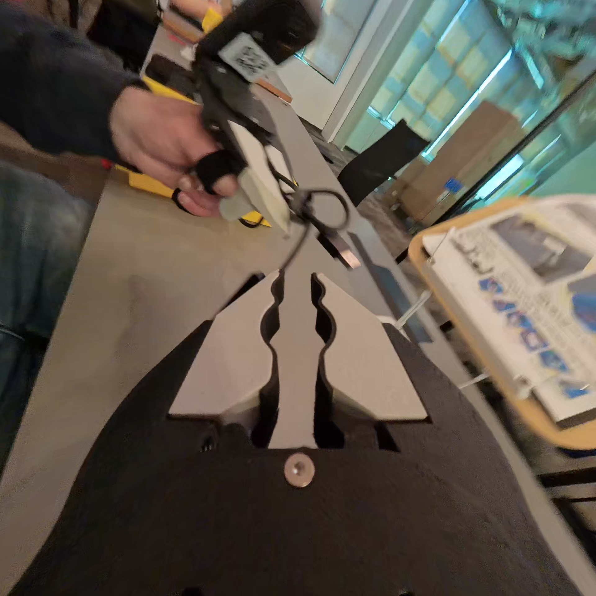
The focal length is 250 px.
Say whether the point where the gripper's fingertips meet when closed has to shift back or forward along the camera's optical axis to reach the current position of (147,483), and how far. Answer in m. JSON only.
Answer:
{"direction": "back", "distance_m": 0.105}

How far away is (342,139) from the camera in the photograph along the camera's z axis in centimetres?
498.2

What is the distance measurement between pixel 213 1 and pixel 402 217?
3.501 meters

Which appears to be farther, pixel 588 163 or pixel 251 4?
pixel 588 163

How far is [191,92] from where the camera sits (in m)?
0.690

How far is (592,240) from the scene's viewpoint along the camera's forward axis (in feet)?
1.188

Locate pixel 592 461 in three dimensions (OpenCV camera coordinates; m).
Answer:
(2.386, 1.325, 2.026)

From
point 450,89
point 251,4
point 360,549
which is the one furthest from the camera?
point 450,89

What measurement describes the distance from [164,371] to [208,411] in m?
0.021

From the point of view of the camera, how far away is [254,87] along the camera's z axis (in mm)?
1416

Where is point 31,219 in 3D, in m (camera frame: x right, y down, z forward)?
(-0.314, -0.093, 0.295)

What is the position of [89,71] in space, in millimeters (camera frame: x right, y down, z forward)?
(-179, -195, 215)

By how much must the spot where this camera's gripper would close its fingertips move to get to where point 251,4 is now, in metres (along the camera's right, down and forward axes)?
(-0.033, -0.193, 0.025)

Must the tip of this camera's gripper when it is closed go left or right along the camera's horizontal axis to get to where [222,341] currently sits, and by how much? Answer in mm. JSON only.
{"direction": "left", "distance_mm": 26}

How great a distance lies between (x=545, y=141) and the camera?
13.867ft

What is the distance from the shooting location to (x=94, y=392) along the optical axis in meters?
0.224

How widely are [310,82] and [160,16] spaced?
3.785 metres

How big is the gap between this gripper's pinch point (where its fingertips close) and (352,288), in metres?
0.439

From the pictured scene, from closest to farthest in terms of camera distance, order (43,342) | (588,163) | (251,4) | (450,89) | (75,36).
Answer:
(251,4), (75,36), (43,342), (588,163), (450,89)

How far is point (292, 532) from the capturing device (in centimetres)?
4.2

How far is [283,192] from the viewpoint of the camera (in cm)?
21.1

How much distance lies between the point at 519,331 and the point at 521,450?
2.267m

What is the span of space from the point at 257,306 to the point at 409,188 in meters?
4.480

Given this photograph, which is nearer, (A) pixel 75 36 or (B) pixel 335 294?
(B) pixel 335 294

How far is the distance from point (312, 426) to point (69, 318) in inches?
11.47

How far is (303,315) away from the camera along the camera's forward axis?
0.432 meters

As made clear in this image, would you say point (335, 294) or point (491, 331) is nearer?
point (335, 294)
